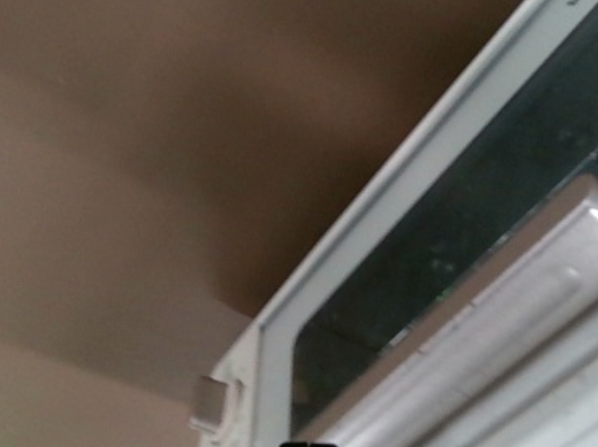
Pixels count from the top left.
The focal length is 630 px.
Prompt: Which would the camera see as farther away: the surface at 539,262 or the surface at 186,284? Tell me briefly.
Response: The surface at 186,284 is deeper.

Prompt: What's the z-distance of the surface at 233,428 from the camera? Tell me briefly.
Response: It's 32.6 cm away.

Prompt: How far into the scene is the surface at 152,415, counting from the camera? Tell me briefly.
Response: It's 47.8 cm away.

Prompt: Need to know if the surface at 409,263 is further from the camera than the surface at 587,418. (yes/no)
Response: Yes.

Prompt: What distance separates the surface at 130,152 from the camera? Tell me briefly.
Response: It's about 33.9 cm away.

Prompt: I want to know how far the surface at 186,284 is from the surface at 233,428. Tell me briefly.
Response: About 10.5 cm, straight-line.

